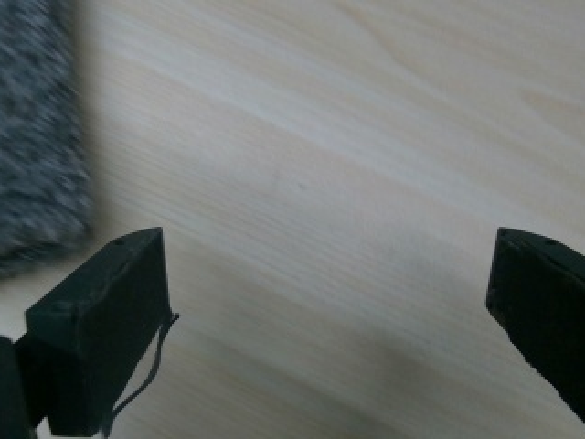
what's the real distance the point at (463,172) to the point at (94,202)
(1) 6.4 cm
(2) 12.9 cm
Answer:
2
Please estimate how far the point at (470,359) lies from the point at (229,59).
(1) 59.5 cm
(2) 28.4 cm
(3) 13.6 cm
Answer:
3
Compared with the point at (229,59), is the point at (170,251) farther from the camera?
(1) No
(2) Yes
Answer:
1
What's the as-the-crow-flies distance from the point at (123,189) to the point at (170,251)?
(1) 0.9 cm
(2) 2.7 cm
(3) 0.5 cm
(4) 1.6 cm
Answer:
2
Let me know the depth of the point at (123,189).
(1) 6.0 cm
(2) 13.1 cm
Answer:
2
Which has the lower depth value, the point at (470,359) or the point at (463,172)?
(1) the point at (470,359)
(2) the point at (463,172)
Answer:
1
Depth reading at the point at (94,202)?
(1) 12.9 cm
(2) 5.6 cm
(3) 8.5 cm
(4) 3.7 cm
Answer:
1
How far into the scene is the point at (348,288), counting from the camera?
(1) 50.5 cm
(2) 6.2 cm
(3) 25.1 cm
(4) 12.5 cm
Answer:
4
